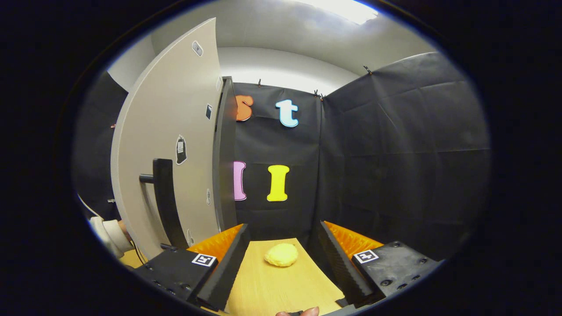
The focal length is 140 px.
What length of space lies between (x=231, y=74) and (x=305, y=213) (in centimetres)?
146.6

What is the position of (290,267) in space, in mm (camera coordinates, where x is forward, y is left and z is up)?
(488, -43, -572)

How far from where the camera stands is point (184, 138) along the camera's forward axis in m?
0.19

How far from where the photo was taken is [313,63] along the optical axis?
1.34 meters

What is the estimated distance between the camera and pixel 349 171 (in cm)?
74.5

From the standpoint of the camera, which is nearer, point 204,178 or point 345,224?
point 204,178

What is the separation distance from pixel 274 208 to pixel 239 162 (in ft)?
1.38

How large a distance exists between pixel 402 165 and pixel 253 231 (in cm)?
99.6

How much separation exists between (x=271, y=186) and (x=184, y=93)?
816 mm

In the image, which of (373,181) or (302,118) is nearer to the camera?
(373,181)

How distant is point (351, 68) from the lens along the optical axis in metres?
1.48

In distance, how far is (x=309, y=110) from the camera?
3.303 ft

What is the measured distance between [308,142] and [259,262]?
90.5 centimetres

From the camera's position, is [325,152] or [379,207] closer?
[379,207]

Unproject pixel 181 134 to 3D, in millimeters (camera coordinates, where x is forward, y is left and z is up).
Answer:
(177, 157, 49)

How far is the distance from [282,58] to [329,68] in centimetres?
66.2

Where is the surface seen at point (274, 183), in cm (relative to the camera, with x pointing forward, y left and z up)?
(91.3, 4.7, -16.2)

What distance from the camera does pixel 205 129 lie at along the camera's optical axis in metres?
0.28

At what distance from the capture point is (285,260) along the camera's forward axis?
1.596ft

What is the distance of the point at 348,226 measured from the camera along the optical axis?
26.33 inches

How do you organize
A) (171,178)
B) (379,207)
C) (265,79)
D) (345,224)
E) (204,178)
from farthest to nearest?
(265,79) > (345,224) > (379,207) > (204,178) > (171,178)

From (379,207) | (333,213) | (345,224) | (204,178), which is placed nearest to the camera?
(204,178)

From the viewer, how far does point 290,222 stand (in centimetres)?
93.2
